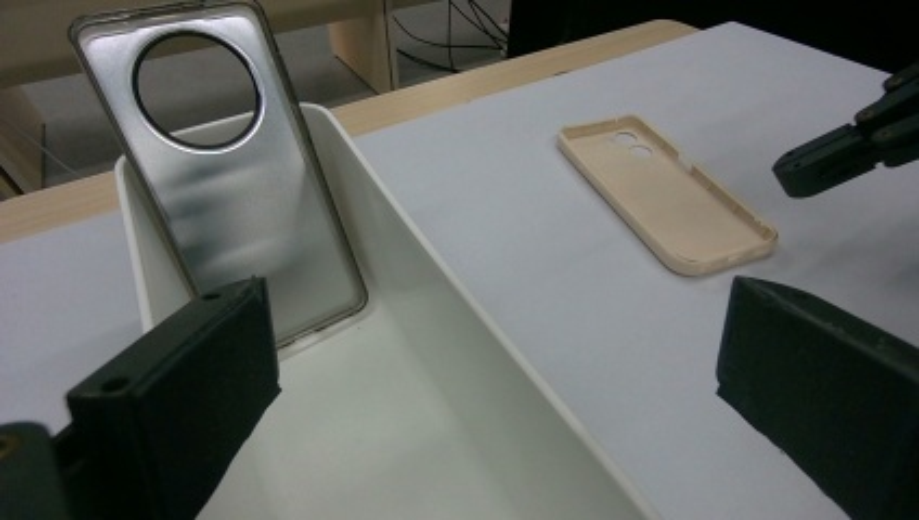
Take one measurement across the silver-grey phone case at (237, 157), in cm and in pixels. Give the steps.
Real size ~ 7.8 cm
Endpoints: (148, 195), (306, 129)
Size in pixels = sqrt((306 - 148)**2 + (195 - 129)**2) = 171 px
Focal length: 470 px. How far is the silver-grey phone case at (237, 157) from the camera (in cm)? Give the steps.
Distance = focal length * real size / size in pixels = 470 * 7.8 / 171 = 21.4 cm
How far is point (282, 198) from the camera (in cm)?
23.8
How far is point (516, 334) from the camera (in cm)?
25.8
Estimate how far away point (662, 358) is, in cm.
24.7
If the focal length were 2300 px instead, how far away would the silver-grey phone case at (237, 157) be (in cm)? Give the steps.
Distance = focal length * real size / size in pixels = 2300 * 7.8 / 171 = 104.9 cm
